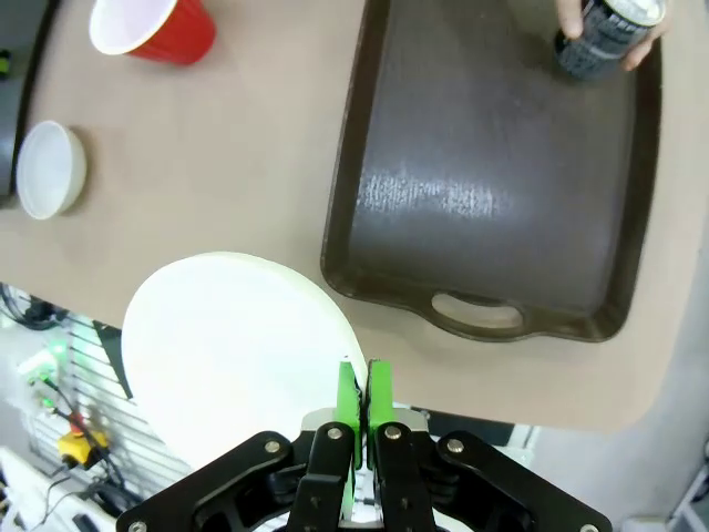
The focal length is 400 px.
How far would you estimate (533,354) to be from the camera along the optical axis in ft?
1.122

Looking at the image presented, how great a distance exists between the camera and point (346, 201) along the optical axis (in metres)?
0.336

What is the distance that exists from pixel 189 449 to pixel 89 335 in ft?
1.845

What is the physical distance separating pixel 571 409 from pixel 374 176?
29.1cm

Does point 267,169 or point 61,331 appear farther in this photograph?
point 61,331

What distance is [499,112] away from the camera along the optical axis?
0.306 meters

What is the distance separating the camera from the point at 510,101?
30.1 centimetres

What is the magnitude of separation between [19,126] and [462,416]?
0.639 metres

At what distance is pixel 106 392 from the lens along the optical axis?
0.624 m

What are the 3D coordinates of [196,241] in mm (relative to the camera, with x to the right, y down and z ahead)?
(-147, -36, 374)

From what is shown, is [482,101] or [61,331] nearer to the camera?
[482,101]

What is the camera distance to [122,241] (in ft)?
1.298

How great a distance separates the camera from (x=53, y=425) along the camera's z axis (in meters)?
0.659

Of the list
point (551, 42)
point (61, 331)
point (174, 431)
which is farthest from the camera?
point (61, 331)

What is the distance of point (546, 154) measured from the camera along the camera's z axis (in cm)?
30.3

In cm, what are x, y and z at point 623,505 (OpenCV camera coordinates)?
(119.0, 98.6, 124.9)

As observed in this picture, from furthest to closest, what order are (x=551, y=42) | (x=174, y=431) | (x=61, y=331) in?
1. (x=61, y=331)
2. (x=551, y=42)
3. (x=174, y=431)

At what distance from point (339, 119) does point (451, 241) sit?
14.3 centimetres

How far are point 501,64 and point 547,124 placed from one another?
0.213 ft

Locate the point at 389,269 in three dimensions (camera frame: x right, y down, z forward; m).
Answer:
(0.037, -0.007, 0.358)

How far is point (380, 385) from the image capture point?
131mm

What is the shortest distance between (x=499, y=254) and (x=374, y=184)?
0.406 ft

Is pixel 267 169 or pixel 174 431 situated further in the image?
pixel 267 169
